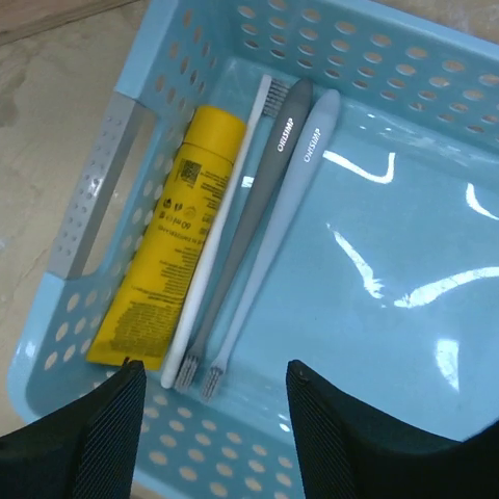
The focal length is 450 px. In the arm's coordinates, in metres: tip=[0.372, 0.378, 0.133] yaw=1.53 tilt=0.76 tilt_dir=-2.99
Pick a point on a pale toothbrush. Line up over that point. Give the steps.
Pale toothbrush: at (320, 125)
Going straight down, the gripper lands at: (252, 320)
Gap right in the image ≈ 0.038 m
Gap up in the image ≈ 0.106 m
Image right, in the arm's axes = (cos(yaw), sin(yaw)) = (cos(1.53), sin(1.53)) = (0.041, 0.999)
Image up, in the arm's axes = (-sin(yaw), cos(yaw)) = (-0.999, 0.041)
Move = gap right × image right + gap up × image up = 0.038 × (0.041, 0.999) + 0.106 × (-0.999, 0.041) = (-0.104, 0.042) m
Target = tip + move = (0.372, 0.378) + (-0.104, 0.042) = (0.268, 0.420) m
Distance to move = √((-0.104)² + 0.042²) = 0.112 m
Lined up to begin with (within 0.02 m)? 0.112 ≥ 0.02, so no
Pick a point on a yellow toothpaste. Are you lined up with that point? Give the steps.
Yellow toothpaste: at (133, 337)
Going straight down, the gripper lands at: (252, 320)
Gap right in the image ≈ -0.063 m
Gap up in the image ≈ -0.008 m
Image right, in the arm's axes = (cos(yaw), sin(yaw)) = (cos(1.53), sin(1.53)) = (0.041, 0.999)
Image up, in the arm's axes = (-sin(yaw), cos(yaw)) = (-0.999, 0.041)
Move = gap right × image right + gap up × image up = -0.063 × (0.041, 0.999) + (-0.008) × (-0.999, 0.041) = (0.005, -0.063) m
Target = tip + move = (0.372, 0.378) + (0.005, -0.063) = (0.377, 0.315) m
Distance to move = √(0.005² + (-0.063)²) = 0.063 m
Lined up (within 0.02 m)? 0.063 ≥ 0.02, so no
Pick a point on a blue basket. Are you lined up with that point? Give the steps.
Blue basket: at (458, 293)
Going straight down, the gripper lands at: (252, 320)
Gap right in the image ≈ 0.111 m
Gap up in the image ≈ 0.017 m
Image right, in the arm's axes = (cos(yaw), sin(yaw)) = (cos(1.53), sin(1.53)) = (0.041, 0.999)
Image up, in the arm's axes = (-sin(yaw), cos(yaw)) = (-0.999, 0.041)
Move = gap right × image right + gap up × image up = 0.111 × (0.041, 0.999) + 0.017 × (-0.999, 0.041) = (-0.012, 0.112) m
Target = tip + move = (0.372, 0.378) + (-0.012, 0.112) = (0.360, 0.490) m
Distance to move = √((-0.012)² + 0.112²) = 0.113 m
Lined up (within 0.02 m)? 0.113 ≥ 0.02, so no
